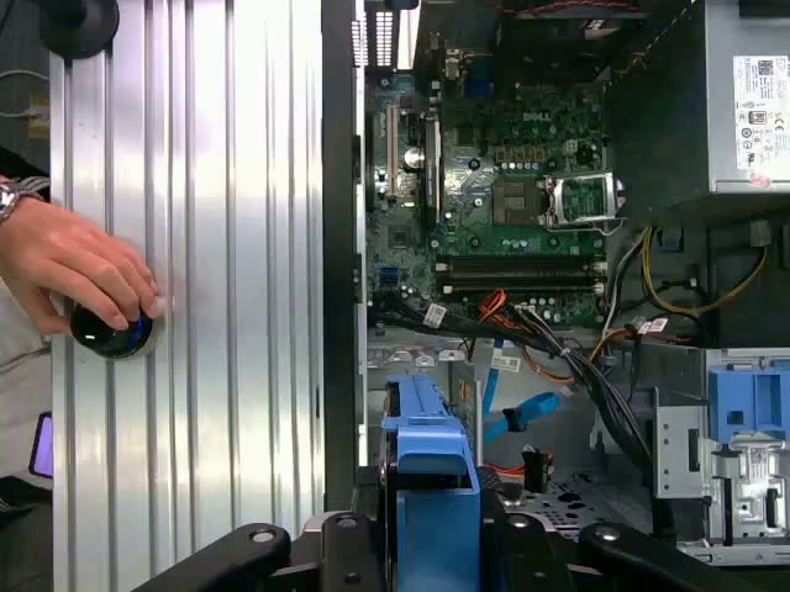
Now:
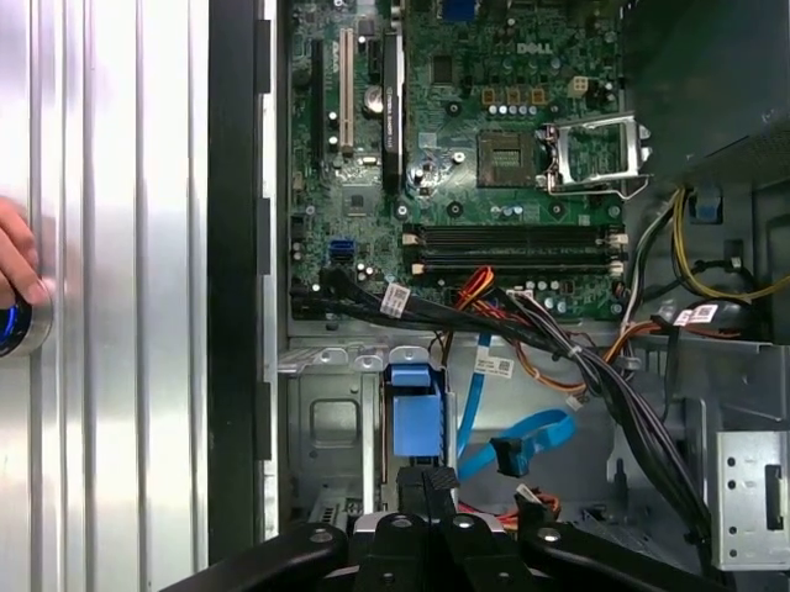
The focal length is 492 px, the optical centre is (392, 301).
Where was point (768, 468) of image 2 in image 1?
[690, 430]
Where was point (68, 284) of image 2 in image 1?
[175, 299]
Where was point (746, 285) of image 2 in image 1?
[700, 299]
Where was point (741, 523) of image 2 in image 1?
[671, 467]
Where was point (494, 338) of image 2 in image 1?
[505, 342]
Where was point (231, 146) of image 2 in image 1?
[338, 220]
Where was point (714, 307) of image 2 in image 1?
[665, 320]
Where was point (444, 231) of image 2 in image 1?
[467, 259]
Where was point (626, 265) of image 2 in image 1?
[606, 286]
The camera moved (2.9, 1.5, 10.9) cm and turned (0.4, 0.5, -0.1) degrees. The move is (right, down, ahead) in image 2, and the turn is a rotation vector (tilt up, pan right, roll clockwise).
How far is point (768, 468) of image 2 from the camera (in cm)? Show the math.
Same point in image 1: (690, 430)
Lens distortion: small
With the camera's turn undone = (690, 430) rotated by (-0.4, -0.5, 0.1) degrees = (684, 434)
Shift in x = 684 - 768 = -84 px
Pixels from centre = 684 - 392 = 292 px
Depth = (focal length * move right - pixels from centre * move ahead) / shift = (492 * 2.9 - 292 * 10.9) / (-84) = (1426.8 - 3182.8) / (-84) = -1756 / (-84) = 20.9 cm
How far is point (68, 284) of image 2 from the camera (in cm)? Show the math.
Same point in image 1: (175, 299)
Lens distortion: small
With the camera's turn undone = (175, 299) rotated by (-0.4, -0.5, 0.1) degrees = (170, 302)
Shift in x = 170 - 68 = 102 px
Pixels from centre = 170 - 392 = -222 px
Depth = (focal length * move right - pixels from centre * move ahead) / shift = (492 * 2.9 - (-222) * 10.9) / 102 = (1426.8 - (-2419.8)) / 102 = 3846.6 / 102 = 37.7 cm
